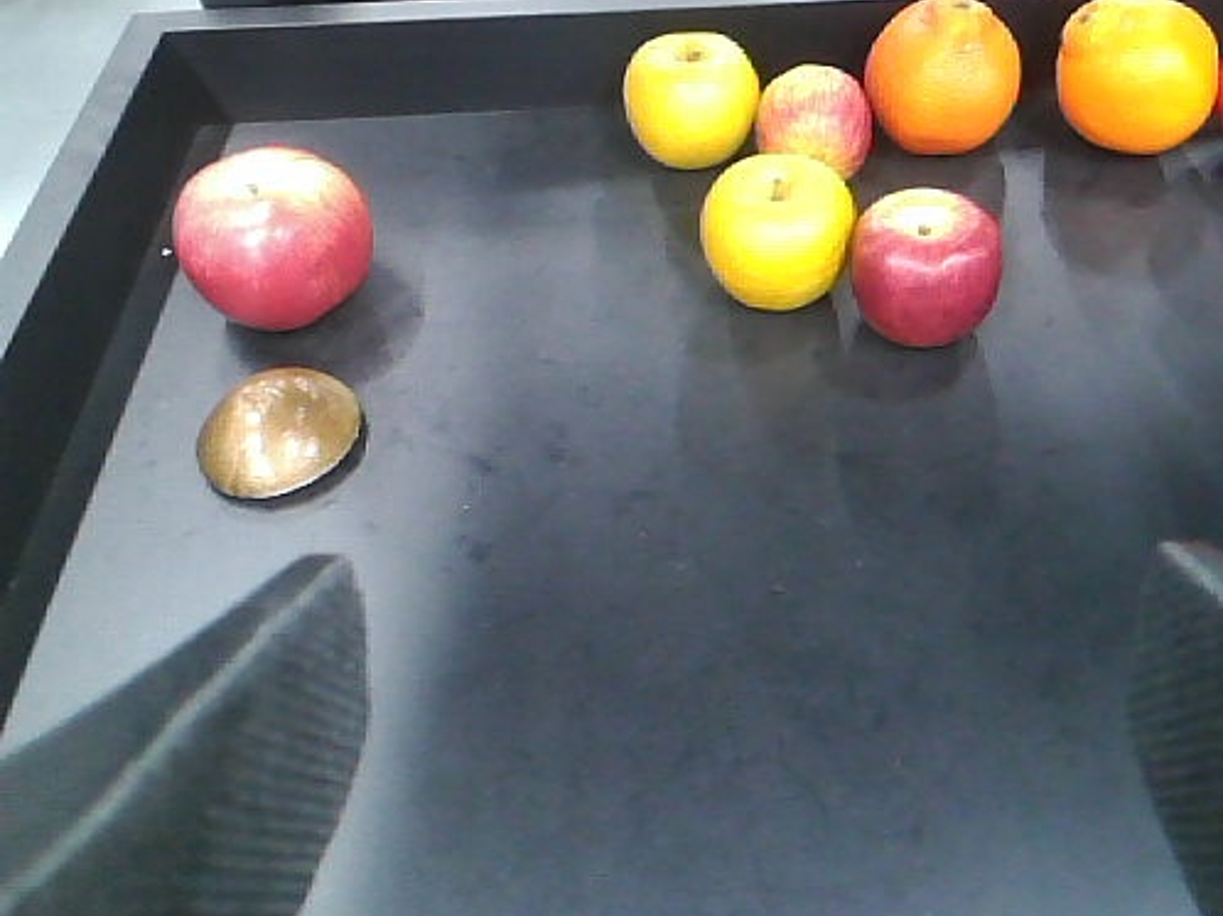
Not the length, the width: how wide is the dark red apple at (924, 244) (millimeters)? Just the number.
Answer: 73
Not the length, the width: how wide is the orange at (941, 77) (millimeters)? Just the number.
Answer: 90
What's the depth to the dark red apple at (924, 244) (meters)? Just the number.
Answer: 0.592
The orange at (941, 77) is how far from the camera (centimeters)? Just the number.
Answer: 69.5
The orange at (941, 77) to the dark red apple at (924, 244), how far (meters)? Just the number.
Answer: 0.146
